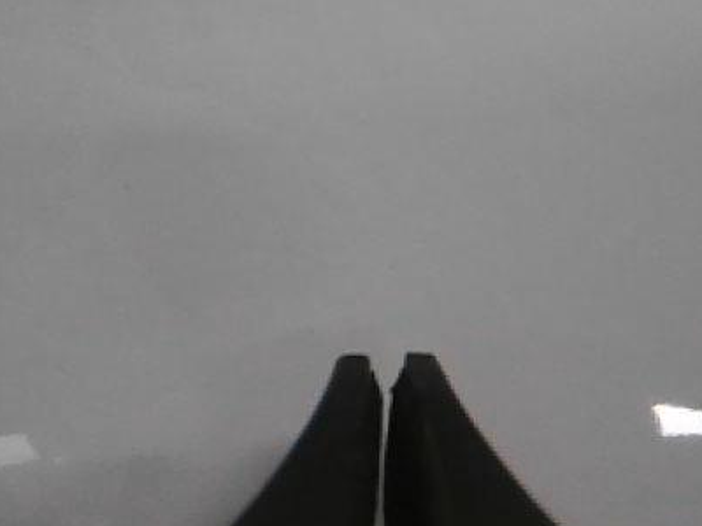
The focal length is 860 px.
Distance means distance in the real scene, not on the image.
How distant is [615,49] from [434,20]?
0.032 m

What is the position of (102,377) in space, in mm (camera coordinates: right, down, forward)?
(-43, 19, 154)

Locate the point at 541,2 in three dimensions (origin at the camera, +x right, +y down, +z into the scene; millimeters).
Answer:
(33, -46, 147)

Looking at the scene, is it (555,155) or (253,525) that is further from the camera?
(555,155)

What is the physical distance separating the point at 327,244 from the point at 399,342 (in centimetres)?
2.1

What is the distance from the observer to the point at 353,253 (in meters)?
0.149

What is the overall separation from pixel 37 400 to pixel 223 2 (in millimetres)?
77

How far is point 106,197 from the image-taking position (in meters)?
0.156

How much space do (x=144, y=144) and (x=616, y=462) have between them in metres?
0.097

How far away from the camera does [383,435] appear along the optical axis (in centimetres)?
10.0

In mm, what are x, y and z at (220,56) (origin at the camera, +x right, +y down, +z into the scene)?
(-24, -37, 155)

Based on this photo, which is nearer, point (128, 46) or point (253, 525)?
point (253, 525)

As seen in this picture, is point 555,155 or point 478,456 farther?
point 555,155

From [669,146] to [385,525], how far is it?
0.077 meters

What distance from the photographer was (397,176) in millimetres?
148

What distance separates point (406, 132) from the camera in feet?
0.488

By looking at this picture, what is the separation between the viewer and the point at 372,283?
14.9 centimetres

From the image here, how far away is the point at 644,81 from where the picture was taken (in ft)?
0.471

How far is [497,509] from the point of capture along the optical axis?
8.0 centimetres

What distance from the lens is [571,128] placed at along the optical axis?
0.145 metres

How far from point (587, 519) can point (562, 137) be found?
62 millimetres
